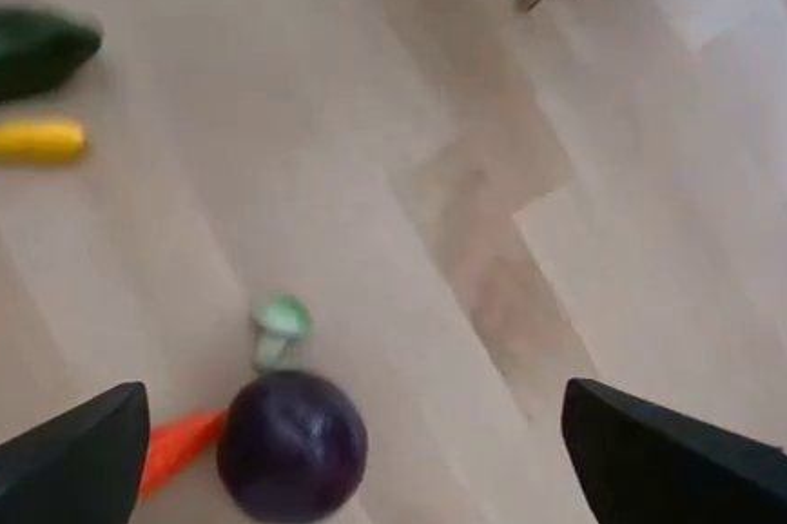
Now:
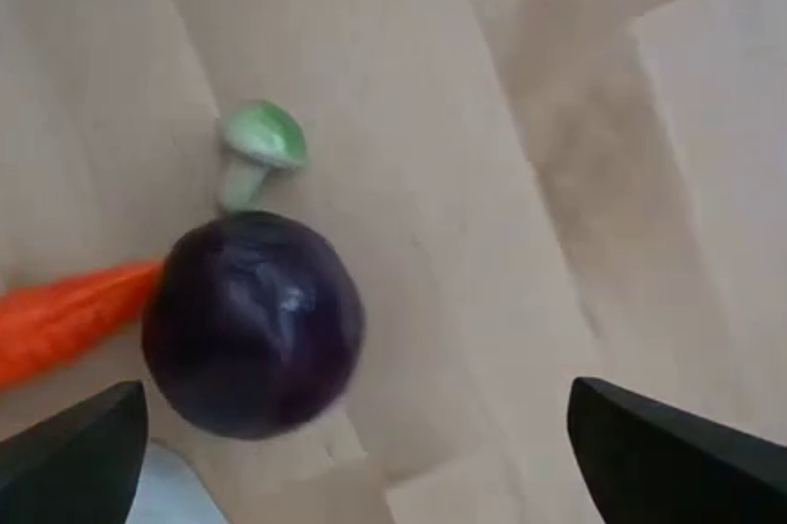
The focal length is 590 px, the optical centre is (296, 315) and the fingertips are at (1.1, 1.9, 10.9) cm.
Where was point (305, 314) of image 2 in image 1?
[328, 433]
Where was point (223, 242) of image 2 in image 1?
[269, 390]
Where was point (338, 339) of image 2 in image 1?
[350, 450]
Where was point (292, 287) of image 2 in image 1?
[318, 415]
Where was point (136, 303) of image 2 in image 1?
[211, 437]
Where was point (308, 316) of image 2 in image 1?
[330, 433]
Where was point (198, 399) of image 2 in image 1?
[258, 501]
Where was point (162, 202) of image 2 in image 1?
[216, 367]
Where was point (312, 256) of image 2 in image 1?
[327, 394]
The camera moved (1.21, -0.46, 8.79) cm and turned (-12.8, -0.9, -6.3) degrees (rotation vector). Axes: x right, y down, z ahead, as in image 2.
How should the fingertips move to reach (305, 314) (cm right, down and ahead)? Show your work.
In image 1: (328, 433)
Lens distortion: small
With the camera's turn undone = (328, 433) rotated by (12.8, 0.9, 6.3) degrees = (331, 303)
Shift in x = 331 - 305 = 26 px
Pixels from centre = 331 - 296 = 35 px
Depth = (focal length × move right - pixels from centre × move ahead) / shift = (590 × 1.21 - 35 × 8.79) / 26 = (713.9 - 307.65) / 26 = 406.25 / 26 = 15.6 cm
Right of the camera = (x - centre x) × depth / focal length = (305 - 296) × 15.6 / 590 = 0.2 cm
Down from the camera = (y - centre y) × depth / focal length = (314 - 315) × 15.6 / 590 = 0.0 cm
Offset = (right, down, depth) - fingertips = (0.2, 0.0, 15.6) - (1.1, 1.9, 10.9) = (-0.9, -1.9, 4.7) cm
Is that point where the fingertips would close? no
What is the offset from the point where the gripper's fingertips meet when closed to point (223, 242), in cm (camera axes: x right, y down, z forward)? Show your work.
In image 1: (269, 390)
Lens distortion: small
With the camera's turn undone = (269, 390) rotated by (12.8, 0.9, 6.3) degrees = (278, 255)
Shift in x = 278 - 223 = 55 px
Pixels from centre = 278 - 296 = -18 px
Depth = (focal length × move right - pixels from centre × move ahead) / shift = (590 × 1.21 - (-18) × 8.79) / 55 = (713.9 - (-158.22)) / 55 = 872.12 / 55 = 15.9 cm
Right of the camera = (x - centre x) × depth / focal length = (223 - 296) × 15.9 / 590 = -2.0 cm
Down from the camera = (y - centre y) × depth / focal length = (242 - 315) × 15.9 / 590 = -2.0 cm
Offset = (right, down, depth) - fingertips = (-2.0, -2.0, 15.9) - (1.1, 1.9, 10.9) = (-3.1, -3.9, 5.0) cm
Is that point where the fingertips would close? no
